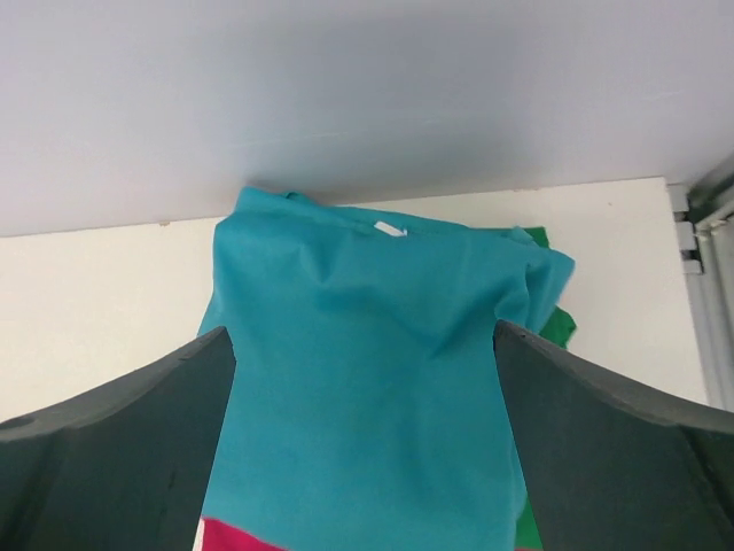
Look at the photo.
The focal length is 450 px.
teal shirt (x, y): [367, 288]
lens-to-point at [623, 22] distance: 18.8 cm
